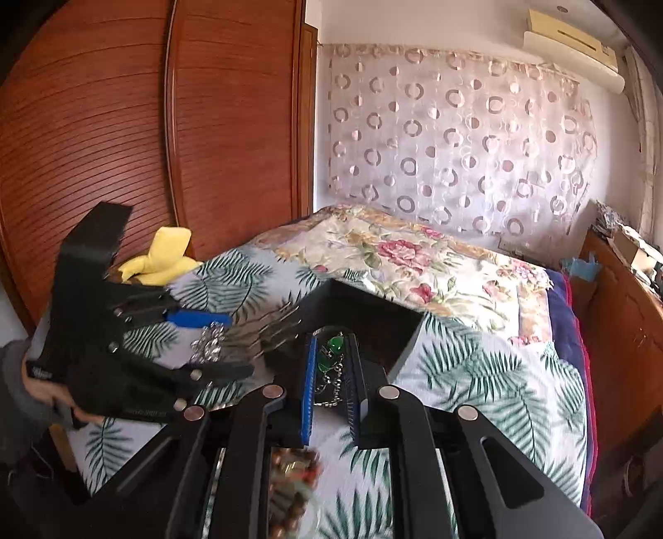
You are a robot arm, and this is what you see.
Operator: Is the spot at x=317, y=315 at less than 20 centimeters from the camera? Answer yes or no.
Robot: no
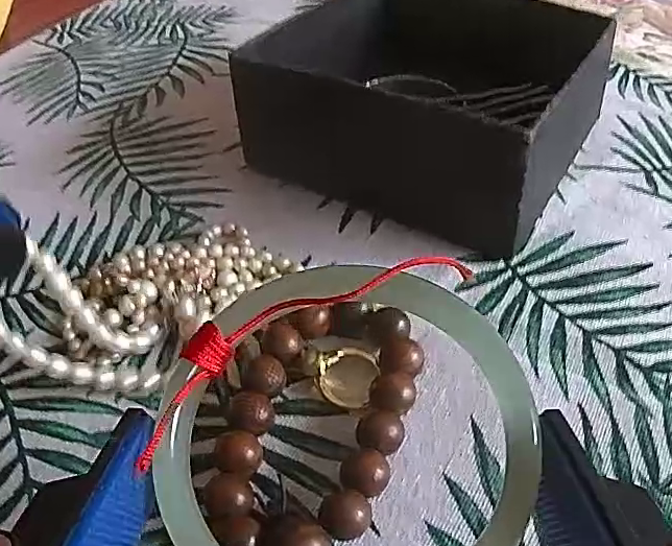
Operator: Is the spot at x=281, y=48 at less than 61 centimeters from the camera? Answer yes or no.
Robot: yes
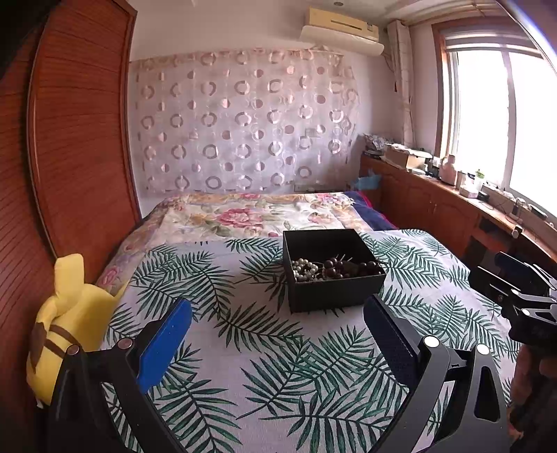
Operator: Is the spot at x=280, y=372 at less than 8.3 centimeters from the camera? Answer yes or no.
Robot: no
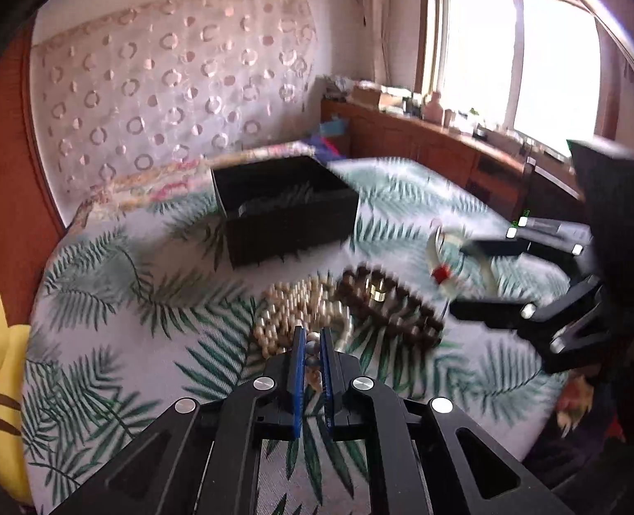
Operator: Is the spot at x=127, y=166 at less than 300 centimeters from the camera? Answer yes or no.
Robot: yes
